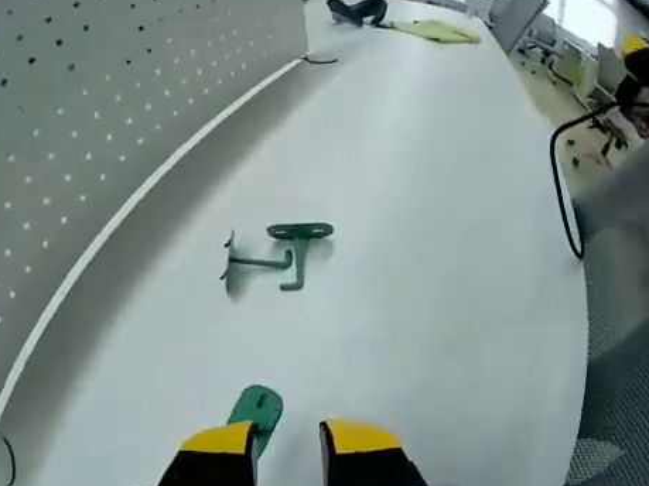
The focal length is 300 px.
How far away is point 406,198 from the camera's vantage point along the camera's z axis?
237mm

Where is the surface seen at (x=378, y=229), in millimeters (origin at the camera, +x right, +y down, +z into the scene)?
(40, -10, 218)

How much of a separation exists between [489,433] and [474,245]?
133 mm

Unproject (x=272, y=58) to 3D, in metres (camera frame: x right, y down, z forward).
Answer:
(-0.066, -0.278, 0.379)

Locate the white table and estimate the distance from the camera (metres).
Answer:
[431, 219], 0.224 metres

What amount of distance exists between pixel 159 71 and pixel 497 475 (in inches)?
16.04

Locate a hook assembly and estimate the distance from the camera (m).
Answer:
[300,257], 0.201 m

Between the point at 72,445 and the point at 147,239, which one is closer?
the point at 72,445

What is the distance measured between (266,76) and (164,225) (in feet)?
0.924

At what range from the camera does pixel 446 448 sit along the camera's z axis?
0.417 ft

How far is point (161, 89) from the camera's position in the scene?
9.11 inches

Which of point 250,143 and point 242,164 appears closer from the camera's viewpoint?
point 242,164

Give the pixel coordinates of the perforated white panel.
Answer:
(34, 120)

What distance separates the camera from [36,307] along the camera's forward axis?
0.516 feet

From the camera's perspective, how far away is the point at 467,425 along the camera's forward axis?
134 mm

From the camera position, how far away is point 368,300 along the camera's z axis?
18.4 centimetres

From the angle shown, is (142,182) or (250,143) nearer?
(142,182)

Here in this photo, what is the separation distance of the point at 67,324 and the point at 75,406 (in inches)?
2.89

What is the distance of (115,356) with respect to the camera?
158 mm

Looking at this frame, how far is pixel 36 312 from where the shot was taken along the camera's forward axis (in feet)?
0.518
